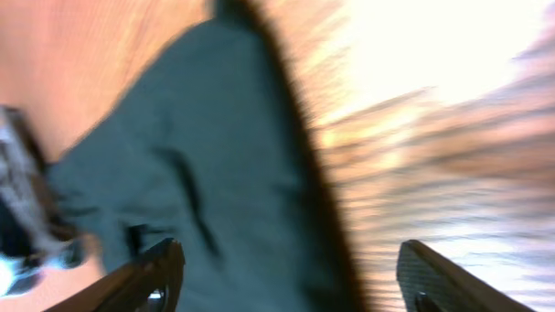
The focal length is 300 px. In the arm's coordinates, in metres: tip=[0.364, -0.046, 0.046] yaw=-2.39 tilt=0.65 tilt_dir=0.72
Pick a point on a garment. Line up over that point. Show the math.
Garment: pixel (187, 171)
Where the gripper would land: (363, 184)
Offset right in the image ≈ -0.130 m
Offset up in the image ≈ -0.033 m, after correcting for the viewing angle (in raw pixels, the point is above the landing spot)
Image right, in the arm's axes = (cos(yaw), sin(yaw)) = (cos(-2.39), sin(-2.39)) = (-0.731, -0.683)
Image up, in the arm's axes = (-sin(yaw), cos(yaw)) = (0.683, -0.731)
Move = offset right · image right + offset up · image up = -0.130 · (-0.731, -0.683) + (-0.033) · (0.683, -0.731) = (0.072, 0.113) m
Goal = tip + move = (0.364, -0.046) + (0.072, 0.113) = (0.436, 0.067) m
Length of the move = √(0.072² + 0.113²) = 0.134 m
Lined up before the move (within 0.02 m)? 0.134 ≥ 0.02, so no
